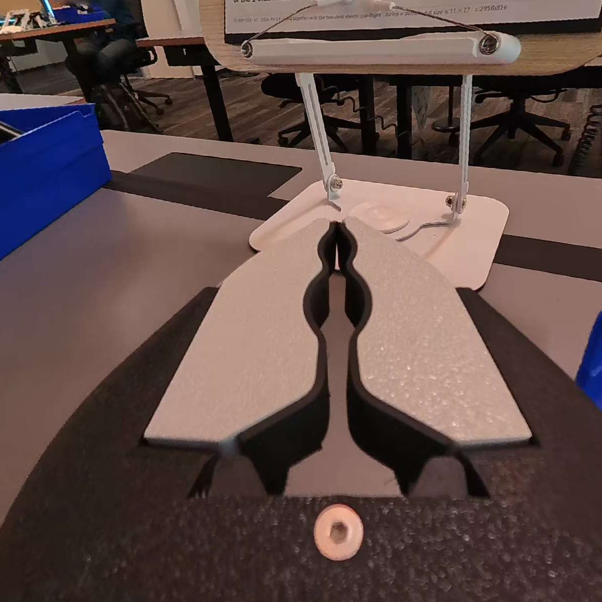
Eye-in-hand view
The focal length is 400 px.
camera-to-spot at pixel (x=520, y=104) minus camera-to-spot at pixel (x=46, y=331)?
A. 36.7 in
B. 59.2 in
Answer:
B.
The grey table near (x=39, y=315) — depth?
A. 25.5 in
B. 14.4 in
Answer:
B.
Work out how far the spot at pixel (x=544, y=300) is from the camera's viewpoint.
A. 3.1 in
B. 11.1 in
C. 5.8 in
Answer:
B.
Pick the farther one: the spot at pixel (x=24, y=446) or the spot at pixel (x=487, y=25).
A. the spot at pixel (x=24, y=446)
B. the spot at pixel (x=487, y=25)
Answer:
A.
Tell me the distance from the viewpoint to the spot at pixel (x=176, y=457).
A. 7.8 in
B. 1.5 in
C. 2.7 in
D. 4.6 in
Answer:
C.
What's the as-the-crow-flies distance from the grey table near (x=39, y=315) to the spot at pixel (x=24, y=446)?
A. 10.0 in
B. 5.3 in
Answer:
B.
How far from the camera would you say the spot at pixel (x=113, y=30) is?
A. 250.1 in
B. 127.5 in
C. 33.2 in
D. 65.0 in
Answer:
B.
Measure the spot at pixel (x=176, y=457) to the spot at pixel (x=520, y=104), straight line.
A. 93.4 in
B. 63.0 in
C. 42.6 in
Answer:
A.
